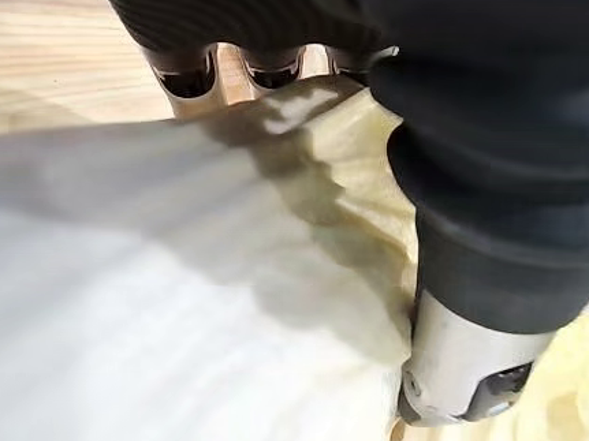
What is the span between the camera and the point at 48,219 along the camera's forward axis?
9.9cm

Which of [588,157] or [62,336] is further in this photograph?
[62,336]

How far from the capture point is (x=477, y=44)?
52 mm

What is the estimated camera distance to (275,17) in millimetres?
86

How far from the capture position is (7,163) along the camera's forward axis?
0.343ft

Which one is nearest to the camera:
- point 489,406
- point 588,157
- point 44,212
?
point 588,157

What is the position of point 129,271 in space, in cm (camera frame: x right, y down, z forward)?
(-3.7, 1.2, 9.6)

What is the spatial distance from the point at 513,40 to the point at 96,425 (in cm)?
8.9

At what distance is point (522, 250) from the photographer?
0.060 meters

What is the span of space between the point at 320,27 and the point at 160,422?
0.085 m

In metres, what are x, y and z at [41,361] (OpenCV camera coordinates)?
(-0.048, 0.027, 0.080)

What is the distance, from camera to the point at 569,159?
0.051m

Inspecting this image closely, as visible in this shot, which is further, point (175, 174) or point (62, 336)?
point (175, 174)

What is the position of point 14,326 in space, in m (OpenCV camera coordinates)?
(-0.054, 0.021, 0.083)

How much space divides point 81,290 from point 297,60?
0.080m

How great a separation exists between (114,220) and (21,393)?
4.2 centimetres

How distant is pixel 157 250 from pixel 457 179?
7.0 cm

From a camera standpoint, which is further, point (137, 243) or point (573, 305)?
point (137, 243)

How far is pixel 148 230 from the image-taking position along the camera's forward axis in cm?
10.3

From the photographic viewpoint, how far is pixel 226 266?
10.1cm

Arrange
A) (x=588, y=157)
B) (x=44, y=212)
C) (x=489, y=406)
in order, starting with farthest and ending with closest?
(x=44, y=212) → (x=489, y=406) → (x=588, y=157)

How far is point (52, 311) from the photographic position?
0.087 metres
